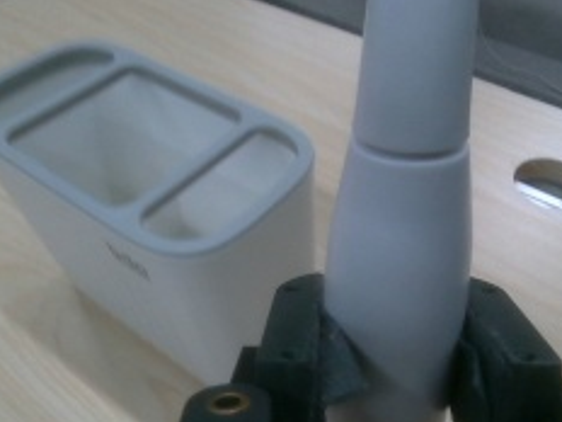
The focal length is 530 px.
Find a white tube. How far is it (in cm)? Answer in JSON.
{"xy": [403, 224], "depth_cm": 7.6}
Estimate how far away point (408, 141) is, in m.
0.07
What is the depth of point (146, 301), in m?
0.22
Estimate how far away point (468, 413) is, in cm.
8.6
